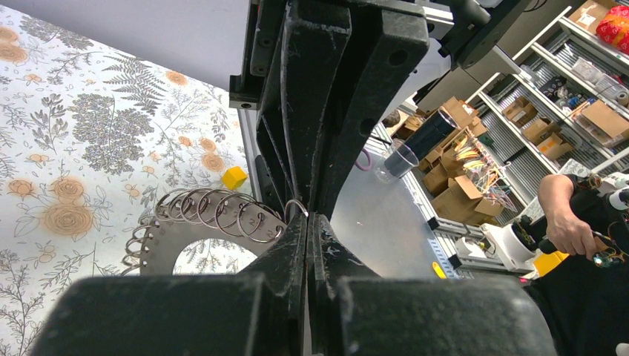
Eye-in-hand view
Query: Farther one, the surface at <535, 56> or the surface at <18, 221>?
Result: the surface at <535, 56>
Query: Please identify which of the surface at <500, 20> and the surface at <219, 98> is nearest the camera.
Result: the surface at <500, 20>
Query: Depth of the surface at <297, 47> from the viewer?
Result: 4.3 in
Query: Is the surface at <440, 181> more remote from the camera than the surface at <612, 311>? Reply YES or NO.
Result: YES
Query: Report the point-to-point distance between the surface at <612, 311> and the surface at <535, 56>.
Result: 152.0 in
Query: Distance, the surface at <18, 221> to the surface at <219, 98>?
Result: 16.2 in
